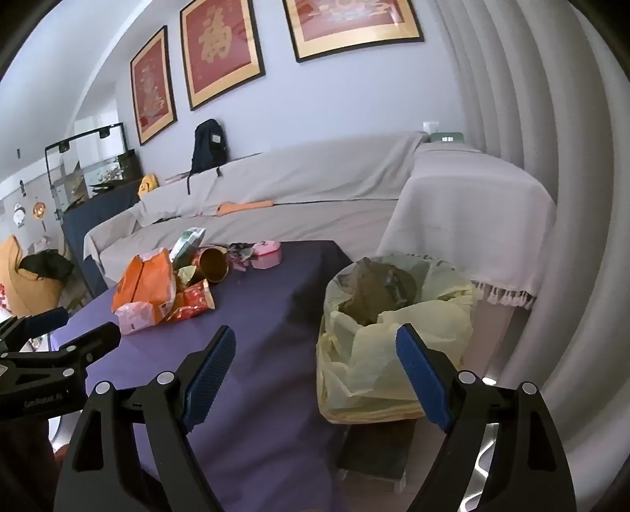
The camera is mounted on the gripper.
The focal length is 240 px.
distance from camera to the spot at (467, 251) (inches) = 15
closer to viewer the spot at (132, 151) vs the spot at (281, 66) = spot at (281, 66)
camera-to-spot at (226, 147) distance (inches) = 57
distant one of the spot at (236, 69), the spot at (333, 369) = spot at (236, 69)
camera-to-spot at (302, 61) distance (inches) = 39
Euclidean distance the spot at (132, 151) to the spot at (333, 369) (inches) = 111
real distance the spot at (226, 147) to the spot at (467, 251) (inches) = 62
